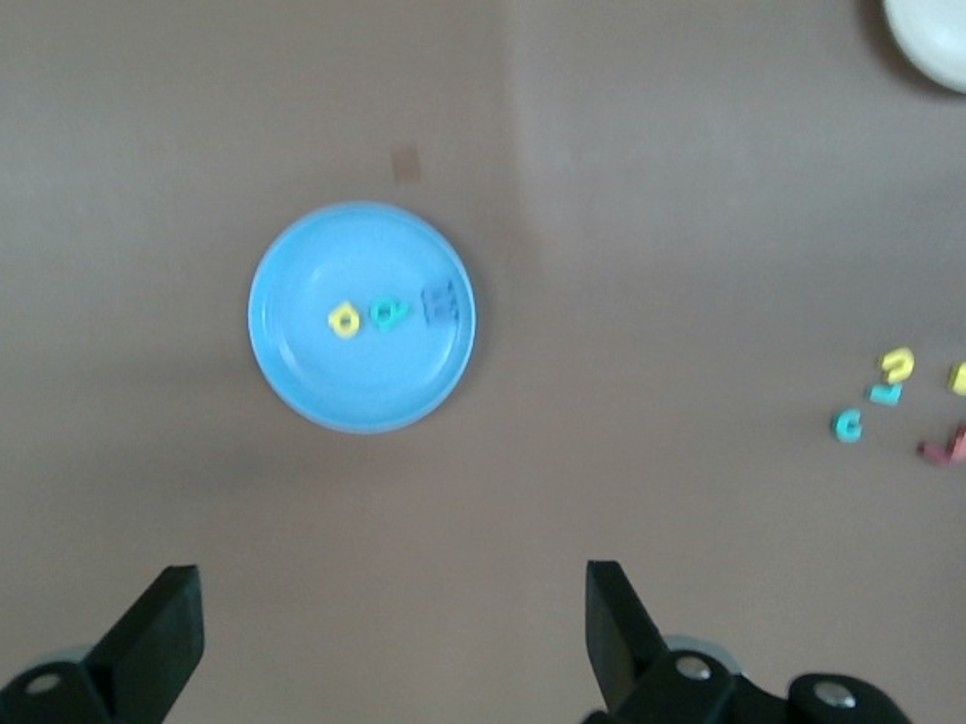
[request] Determine whether the blue plate is narrower than 0.5 m. (yes/no)
[reply] yes
[request] I'd like the distance from the camera to the blue plate. Tell me briefly.
[reply] I'd estimate 0.583 m.
